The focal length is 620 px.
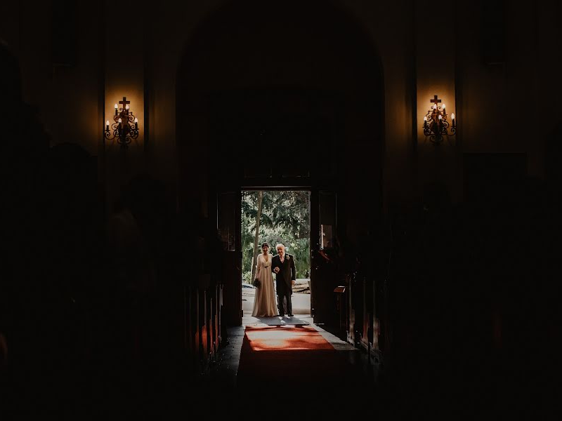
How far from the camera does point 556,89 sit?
7940mm

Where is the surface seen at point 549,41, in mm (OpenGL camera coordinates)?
(3459, 2180, -8061)

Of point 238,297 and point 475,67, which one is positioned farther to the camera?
point 238,297

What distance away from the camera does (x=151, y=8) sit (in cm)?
836

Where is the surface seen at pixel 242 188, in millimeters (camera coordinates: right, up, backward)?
(-655, 378, -10662)

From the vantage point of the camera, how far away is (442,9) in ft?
27.0

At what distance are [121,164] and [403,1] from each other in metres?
4.35

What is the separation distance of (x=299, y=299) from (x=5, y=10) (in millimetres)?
8720

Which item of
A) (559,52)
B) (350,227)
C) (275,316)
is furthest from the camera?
(275,316)

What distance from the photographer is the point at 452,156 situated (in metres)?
8.05

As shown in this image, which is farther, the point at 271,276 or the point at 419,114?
the point at 271,276

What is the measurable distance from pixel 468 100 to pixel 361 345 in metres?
3.50

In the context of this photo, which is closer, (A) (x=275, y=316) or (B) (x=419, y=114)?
(B) (x=419, y=114)

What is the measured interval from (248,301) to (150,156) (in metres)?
6.95

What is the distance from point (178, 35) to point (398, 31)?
9.80 feet

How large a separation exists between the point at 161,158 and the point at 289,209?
11326 millimetres

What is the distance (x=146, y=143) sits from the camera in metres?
8.09

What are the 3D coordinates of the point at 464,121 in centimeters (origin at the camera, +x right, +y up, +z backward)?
(241, 117, -819)

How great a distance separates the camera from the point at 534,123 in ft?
26.9

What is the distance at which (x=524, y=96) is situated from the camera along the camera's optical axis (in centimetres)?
826

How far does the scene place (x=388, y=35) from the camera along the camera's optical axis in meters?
8.48

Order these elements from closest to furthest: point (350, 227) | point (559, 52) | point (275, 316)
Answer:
point (559, 52), point (350, 227), point (275, 316)

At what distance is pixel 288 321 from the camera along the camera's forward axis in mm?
11336
